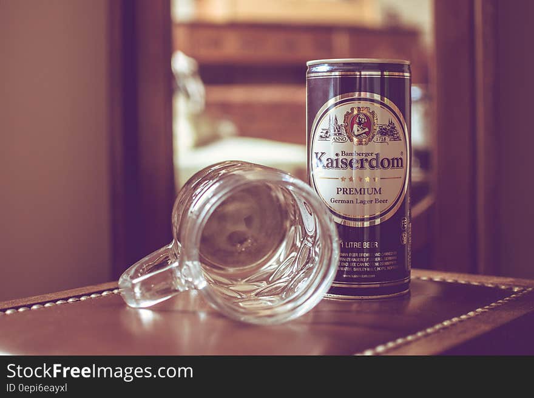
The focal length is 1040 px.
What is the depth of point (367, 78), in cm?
84.9
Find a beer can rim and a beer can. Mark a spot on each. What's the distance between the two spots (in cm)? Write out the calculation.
Beer can rim: at (358, 61), depth ≈ 84.4 cm
Beer can: at (363, 169), depth ≈ 85.9 cm
Offset across the image ≈ 8.8 cm
Depth offset = 85.9 - 84.4 = 1.5 cm
Distance = sqrt(offset across the image^2 + depth offset^2) = sqrt(8.8^2 + 1.5^2) = 8.9 cm
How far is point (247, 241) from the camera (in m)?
0.883
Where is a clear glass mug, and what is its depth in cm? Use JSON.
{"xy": [243, 245], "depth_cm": 88.1}
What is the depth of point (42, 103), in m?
1.173
